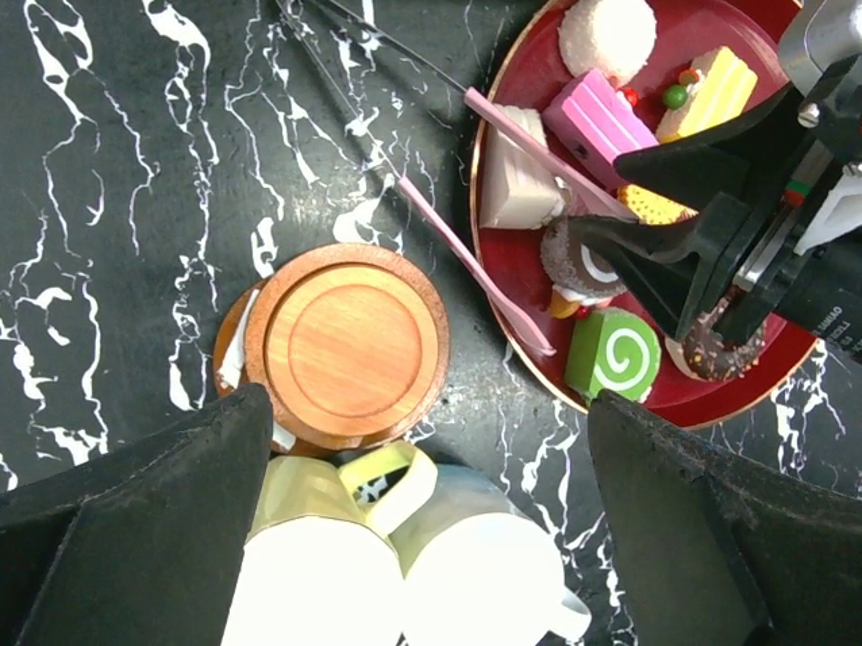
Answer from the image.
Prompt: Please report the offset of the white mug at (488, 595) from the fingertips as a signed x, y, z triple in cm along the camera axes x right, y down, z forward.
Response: [2.9, 12.1, 15.2]

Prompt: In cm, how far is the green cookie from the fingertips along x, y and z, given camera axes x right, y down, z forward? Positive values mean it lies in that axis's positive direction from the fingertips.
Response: [11.1, -0.4, 20.3]

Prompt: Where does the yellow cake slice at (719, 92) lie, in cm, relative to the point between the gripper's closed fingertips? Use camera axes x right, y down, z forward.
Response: [17.8, -16.3, 21.1]

